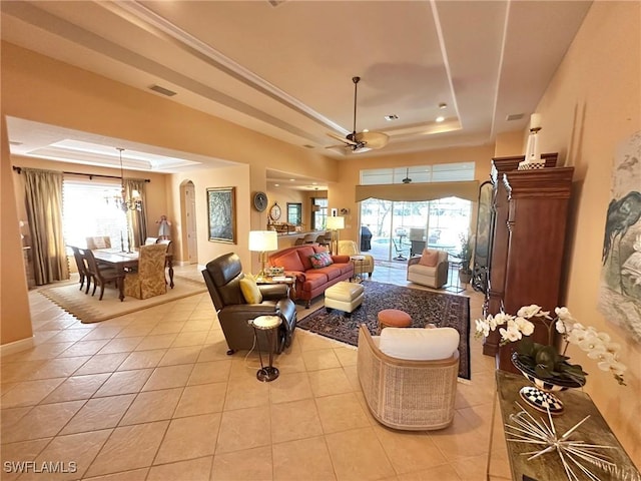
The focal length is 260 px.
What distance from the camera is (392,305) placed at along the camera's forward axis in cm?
462

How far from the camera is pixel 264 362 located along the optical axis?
292 centimetres

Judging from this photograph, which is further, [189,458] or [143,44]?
[143,44]

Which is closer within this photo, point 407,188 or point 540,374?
point 540,374

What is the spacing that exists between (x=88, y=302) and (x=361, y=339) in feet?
16.5

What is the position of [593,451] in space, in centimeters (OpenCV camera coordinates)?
(115, 89, 108)

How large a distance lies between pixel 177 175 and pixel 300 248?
15.1 feet

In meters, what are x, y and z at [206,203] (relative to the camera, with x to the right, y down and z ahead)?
(-2.74, -0.88, 6.19)

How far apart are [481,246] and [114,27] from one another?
624 cm

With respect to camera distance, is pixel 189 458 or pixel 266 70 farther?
pixel 266 70

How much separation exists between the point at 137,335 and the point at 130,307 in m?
1.18

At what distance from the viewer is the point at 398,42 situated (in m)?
2.71

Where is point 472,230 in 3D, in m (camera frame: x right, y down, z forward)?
(3.75, -0.23, 6.33)

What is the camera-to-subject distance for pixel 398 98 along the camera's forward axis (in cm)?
413

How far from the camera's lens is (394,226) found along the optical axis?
7.90 meters

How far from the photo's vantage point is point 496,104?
365 centimetres

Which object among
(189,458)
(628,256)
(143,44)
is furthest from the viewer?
(143,44)

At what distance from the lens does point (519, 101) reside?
11.4 ft

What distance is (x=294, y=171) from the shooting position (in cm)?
644

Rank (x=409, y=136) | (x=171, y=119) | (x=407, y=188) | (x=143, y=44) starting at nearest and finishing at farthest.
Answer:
(x=143, y=44) < (x=171, y=119) < (x=409, y=136) < (x=407, y=188)

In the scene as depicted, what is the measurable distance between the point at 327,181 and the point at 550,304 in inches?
255

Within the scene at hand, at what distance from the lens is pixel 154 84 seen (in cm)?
331

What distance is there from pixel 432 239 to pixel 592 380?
595cm
